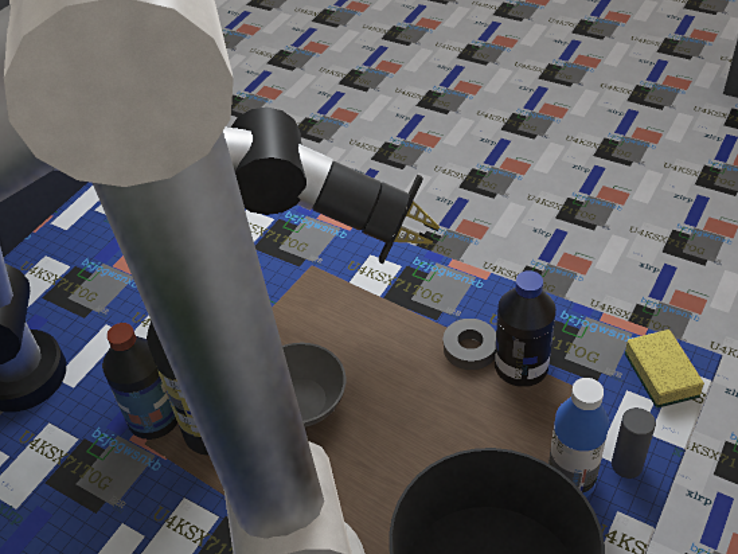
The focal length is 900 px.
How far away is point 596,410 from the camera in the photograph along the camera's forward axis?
905 millimetres

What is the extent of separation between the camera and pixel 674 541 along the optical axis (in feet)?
6.127

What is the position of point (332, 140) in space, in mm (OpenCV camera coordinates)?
(-114, -429, 2816)

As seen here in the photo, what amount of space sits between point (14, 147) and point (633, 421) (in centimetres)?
72.7

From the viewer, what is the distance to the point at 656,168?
8.632ft

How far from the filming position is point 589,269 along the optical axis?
7.816 feet

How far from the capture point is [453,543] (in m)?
0.974

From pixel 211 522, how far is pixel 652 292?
5.252ft

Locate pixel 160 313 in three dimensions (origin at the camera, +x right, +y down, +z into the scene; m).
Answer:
(-0.134, 0.024, 0.576)

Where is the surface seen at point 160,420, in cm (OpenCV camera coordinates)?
(-24.9, 17.1, 107.1)

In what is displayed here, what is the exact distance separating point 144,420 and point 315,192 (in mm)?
337

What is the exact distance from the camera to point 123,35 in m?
0.401

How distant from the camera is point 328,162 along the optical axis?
1.037m

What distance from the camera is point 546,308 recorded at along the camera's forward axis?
1.032 meters

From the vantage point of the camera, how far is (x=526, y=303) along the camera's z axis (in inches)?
40.29
